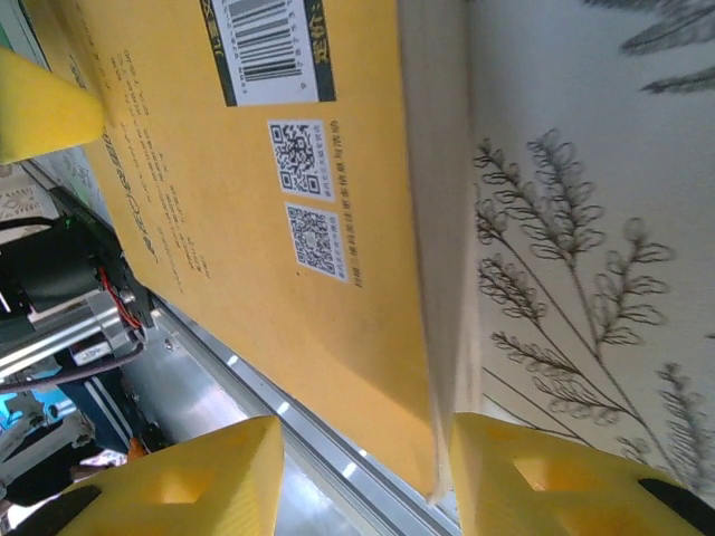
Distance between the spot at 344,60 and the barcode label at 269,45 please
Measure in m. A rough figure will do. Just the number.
0.02

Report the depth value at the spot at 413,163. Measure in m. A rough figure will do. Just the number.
0.07

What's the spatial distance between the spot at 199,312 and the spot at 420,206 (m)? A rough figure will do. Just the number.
0.14

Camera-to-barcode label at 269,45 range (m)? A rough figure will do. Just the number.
0.08

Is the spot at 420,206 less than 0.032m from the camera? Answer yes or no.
No

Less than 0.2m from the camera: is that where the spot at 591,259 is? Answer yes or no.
Yes

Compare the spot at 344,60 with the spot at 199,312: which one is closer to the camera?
spot at 344,60

